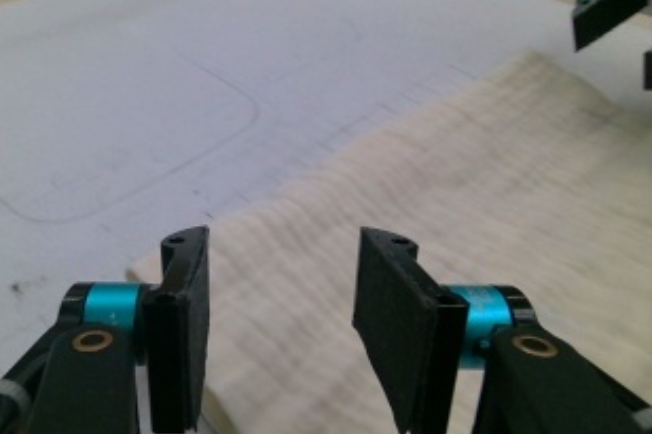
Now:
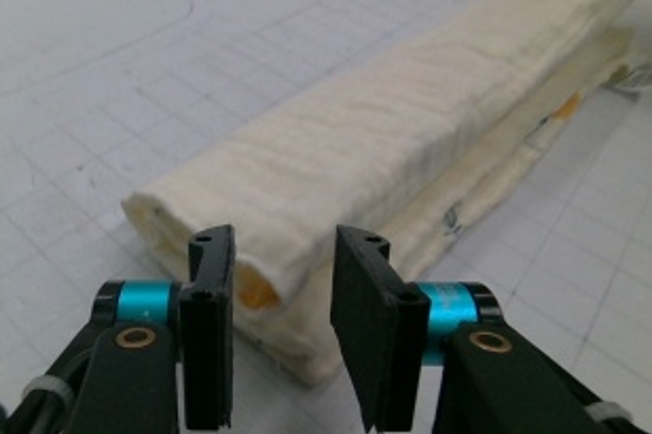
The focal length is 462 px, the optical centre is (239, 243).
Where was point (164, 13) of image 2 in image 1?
[229, 121]
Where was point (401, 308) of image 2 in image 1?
on the gripper
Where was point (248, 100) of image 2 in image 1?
[319, 226]
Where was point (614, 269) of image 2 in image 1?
out of view
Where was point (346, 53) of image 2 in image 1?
[415, 167]
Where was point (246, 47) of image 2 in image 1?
[313, 161]
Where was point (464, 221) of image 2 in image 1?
hidden
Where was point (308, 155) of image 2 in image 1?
hidden
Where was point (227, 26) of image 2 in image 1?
[292, 135]
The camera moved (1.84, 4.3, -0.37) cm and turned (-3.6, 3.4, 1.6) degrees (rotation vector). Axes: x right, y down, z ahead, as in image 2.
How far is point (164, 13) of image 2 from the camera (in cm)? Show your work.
Match in image 1: (229, 121)
Lens distortion: small
With the camera's turn undone = (229, 121) rotated by (3.6, -3.4, -1.6) degrees = (197, 90)
Parallax in y = 90 - 13 = 77 px
Pixels from centre = 90 - 243 = -153 px
Depth = (focal length × move down - pixels from centre × move ahead) / parallax = (462 × 4.3 - (-153) × (-0.37)) / 77 = (1986.6 - 56.61) / 77 = 1929.99 / 77 = 25.1 cm
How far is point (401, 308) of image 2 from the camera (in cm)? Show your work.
Match in image 1: it moves with the camera, so can't triangulate
Depth ≈ 7.1 cm
